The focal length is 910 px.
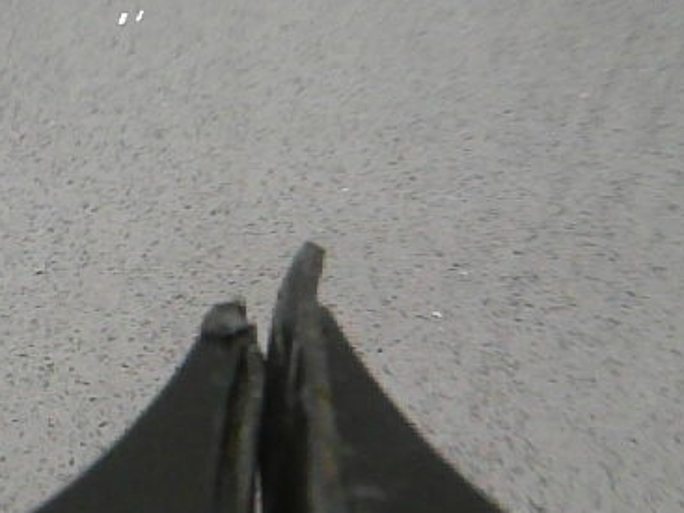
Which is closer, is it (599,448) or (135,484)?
(135,484)

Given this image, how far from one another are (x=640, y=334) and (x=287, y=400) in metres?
0.341

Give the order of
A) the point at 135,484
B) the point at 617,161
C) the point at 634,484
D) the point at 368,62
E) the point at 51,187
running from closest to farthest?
the point at 135,484, the point at 634,484, the point at 51,187, the point at 617,161, the point at 368,62

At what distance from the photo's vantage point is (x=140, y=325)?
0.403m

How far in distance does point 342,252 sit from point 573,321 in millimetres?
109

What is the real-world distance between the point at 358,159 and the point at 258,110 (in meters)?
0.071

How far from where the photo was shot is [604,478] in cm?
36.5

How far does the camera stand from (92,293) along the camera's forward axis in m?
0.414

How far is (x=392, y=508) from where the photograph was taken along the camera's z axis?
77 millimetres

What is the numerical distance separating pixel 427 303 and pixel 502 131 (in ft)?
0.475

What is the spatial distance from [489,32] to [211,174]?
0.230 meters

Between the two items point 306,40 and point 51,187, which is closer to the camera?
point 51,187

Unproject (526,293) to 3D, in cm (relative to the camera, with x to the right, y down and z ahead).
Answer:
(8.4, 1.6, 43.1)

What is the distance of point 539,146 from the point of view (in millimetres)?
514

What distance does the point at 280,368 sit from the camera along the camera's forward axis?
0.115m

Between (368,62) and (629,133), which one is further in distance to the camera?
(368,62)

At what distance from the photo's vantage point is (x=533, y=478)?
1.190 feet

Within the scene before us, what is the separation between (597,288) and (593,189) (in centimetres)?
7.4

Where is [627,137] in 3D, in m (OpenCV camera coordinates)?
(0.160, -0.068, 0.524)

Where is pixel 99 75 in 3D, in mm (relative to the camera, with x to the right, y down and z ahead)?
(-147, -110, 541)

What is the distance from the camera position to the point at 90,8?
59.8 centimetres

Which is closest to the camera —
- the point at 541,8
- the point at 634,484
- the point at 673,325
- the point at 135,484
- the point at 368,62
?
the point at 135,484

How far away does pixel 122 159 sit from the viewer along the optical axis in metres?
0.486
